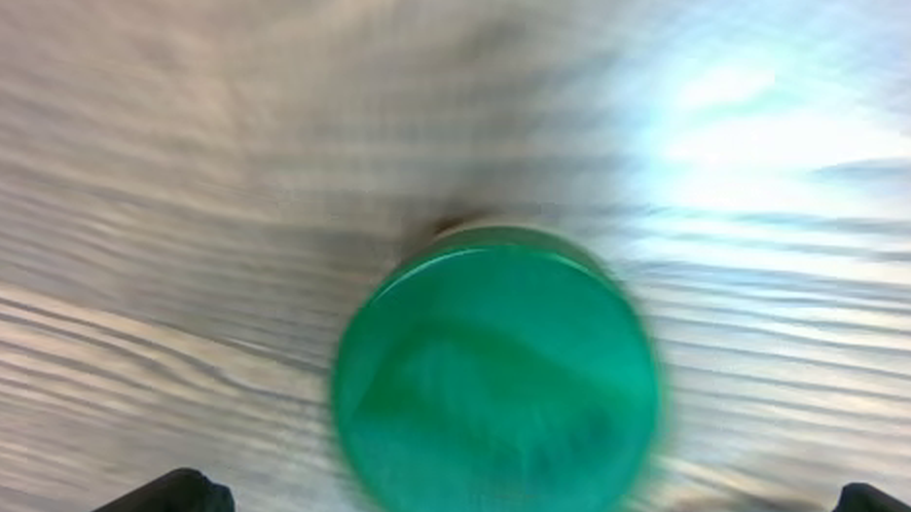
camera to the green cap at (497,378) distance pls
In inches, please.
About 4.5 in
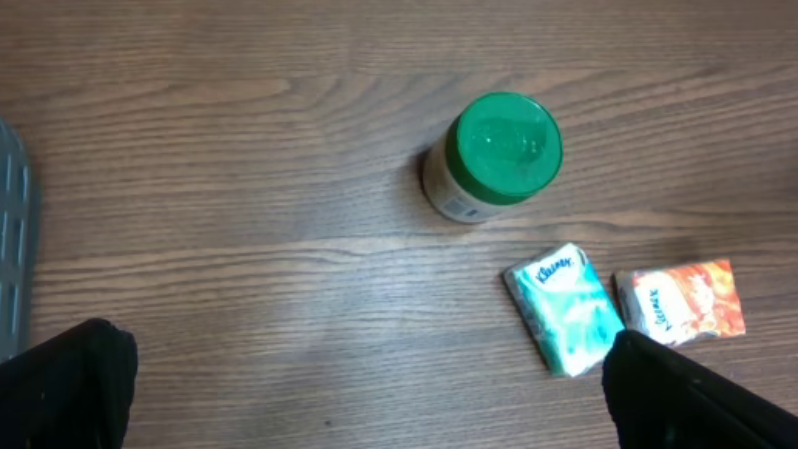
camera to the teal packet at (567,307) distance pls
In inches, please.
About 12.8 in
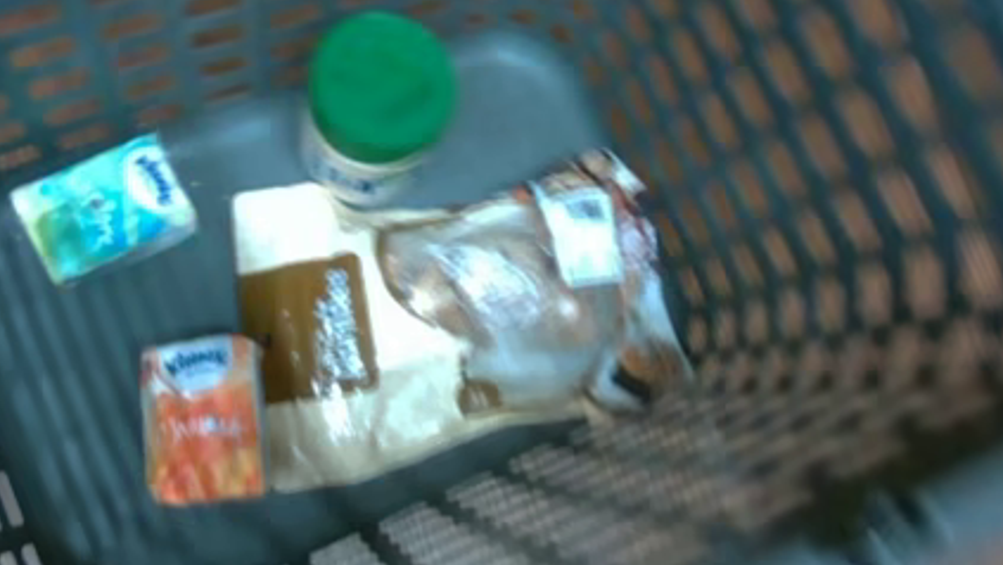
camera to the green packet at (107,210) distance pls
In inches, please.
About 14.5 in
